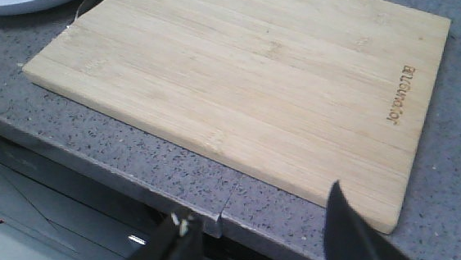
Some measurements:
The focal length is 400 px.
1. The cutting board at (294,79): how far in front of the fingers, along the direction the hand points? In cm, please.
24.2 centimeters
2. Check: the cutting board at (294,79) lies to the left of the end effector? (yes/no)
No
